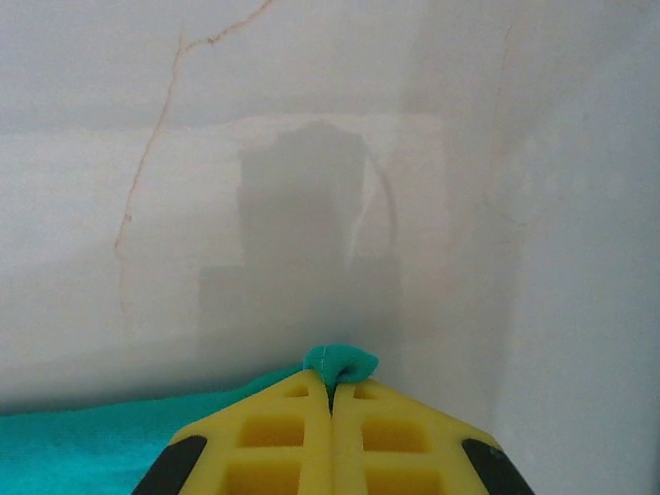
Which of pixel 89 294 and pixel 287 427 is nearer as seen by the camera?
pixel 287 427

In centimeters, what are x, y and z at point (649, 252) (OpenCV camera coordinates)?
(8.4, 0.1, 10.5)

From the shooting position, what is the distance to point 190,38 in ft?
0.29

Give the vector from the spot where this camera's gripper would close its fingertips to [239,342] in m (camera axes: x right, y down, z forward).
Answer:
(-0.024, -0.010, 0.008)

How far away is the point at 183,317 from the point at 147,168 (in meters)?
0.04

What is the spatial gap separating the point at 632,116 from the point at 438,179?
51mm

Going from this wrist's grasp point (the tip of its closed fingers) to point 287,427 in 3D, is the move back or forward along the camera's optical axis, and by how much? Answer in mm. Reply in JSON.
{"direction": "back", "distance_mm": 22}

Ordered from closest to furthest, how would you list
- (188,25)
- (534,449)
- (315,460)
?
(315,460) → (188,25) → (534,449)

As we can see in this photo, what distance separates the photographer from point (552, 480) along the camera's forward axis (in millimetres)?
115

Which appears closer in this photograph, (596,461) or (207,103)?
(207,103)

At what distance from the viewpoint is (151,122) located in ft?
0.30

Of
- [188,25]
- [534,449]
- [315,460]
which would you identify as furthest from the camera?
[534,449]

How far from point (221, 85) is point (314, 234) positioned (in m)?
0.04

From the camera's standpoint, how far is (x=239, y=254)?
0.321ft

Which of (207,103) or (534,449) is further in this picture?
(534,449)

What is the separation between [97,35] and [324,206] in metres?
0.06

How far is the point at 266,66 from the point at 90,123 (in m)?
0.04

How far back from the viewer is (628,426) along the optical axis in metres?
0.11

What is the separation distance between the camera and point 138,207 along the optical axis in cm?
9.4

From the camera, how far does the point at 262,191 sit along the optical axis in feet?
0.31

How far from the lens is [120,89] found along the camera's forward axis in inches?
3.53

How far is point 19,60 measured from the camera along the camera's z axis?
0.286 feet

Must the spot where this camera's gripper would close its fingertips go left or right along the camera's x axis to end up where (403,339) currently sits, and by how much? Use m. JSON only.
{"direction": "right", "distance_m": 0.018}

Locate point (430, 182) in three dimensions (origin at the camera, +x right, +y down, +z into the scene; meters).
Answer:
(0.025, -0.016, 0.098)

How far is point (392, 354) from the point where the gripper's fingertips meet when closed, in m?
0.02

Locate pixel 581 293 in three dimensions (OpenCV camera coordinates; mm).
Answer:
(67, 12, 106)

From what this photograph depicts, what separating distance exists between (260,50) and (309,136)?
2.2 cm
